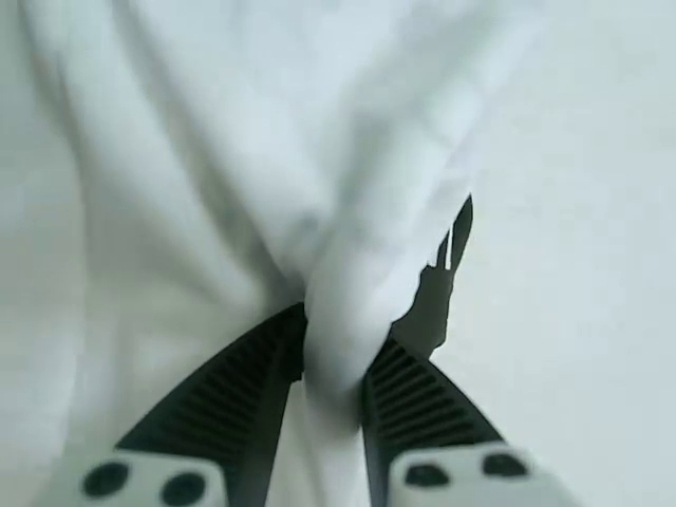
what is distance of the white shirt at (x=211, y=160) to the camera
About 15.4 cm.
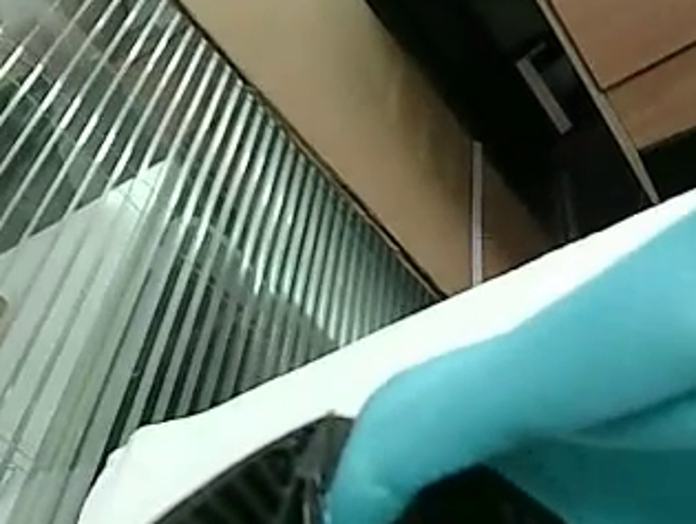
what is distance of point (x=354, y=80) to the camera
About 160.9 cm.
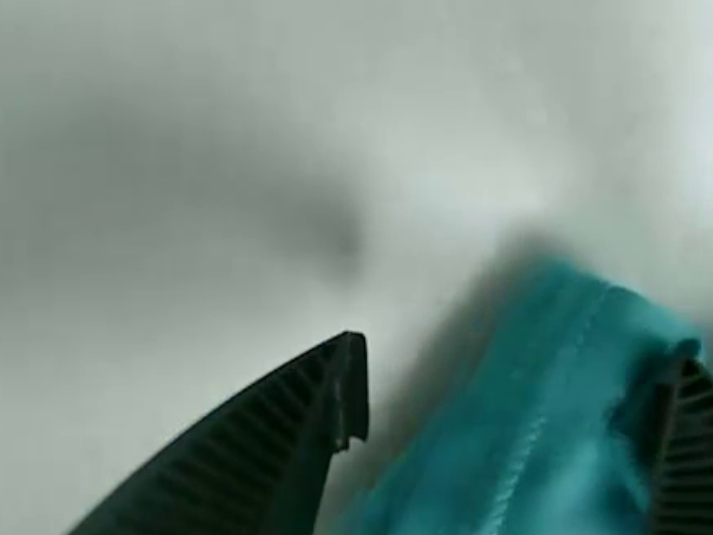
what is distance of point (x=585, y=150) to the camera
About 12.6 cm.
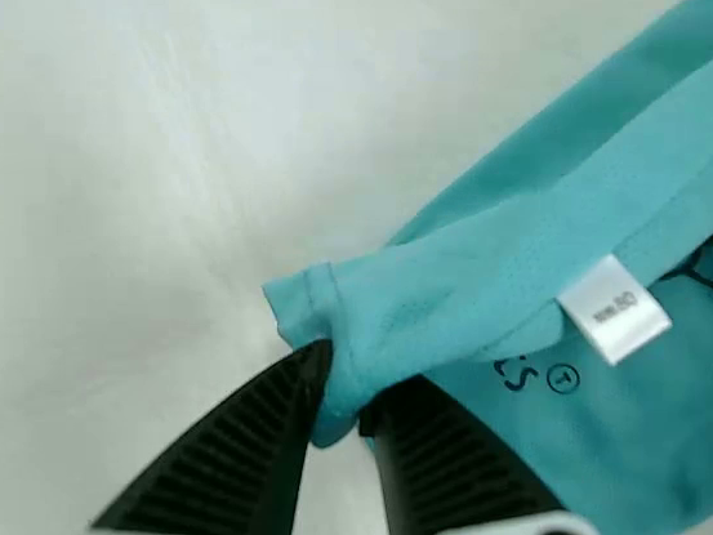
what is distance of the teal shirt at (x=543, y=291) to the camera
About 11.9 cm.
